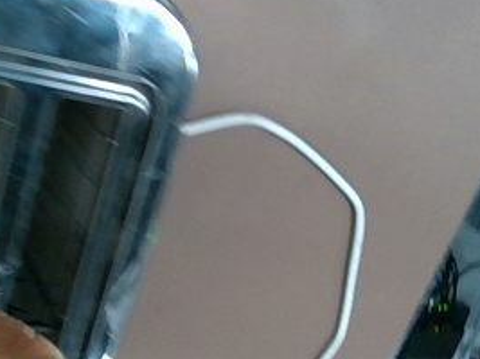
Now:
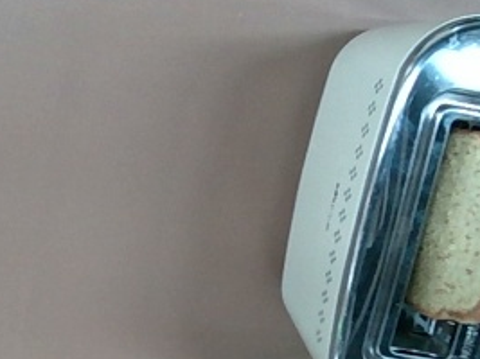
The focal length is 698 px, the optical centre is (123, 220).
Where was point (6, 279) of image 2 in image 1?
out of view
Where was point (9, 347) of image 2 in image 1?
out of view
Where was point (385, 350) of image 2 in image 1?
out of view
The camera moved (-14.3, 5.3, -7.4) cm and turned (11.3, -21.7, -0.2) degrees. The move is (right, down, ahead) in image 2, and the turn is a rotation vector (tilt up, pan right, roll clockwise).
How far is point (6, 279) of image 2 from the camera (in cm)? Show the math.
Match in image 1: out of view, so can't triangulate
Estimated depth ≈ 59.0 cm
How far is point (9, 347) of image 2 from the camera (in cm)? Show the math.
Match in image 1: out of view, so can't triangulate
Estimated depth ≈ 60.4 cm
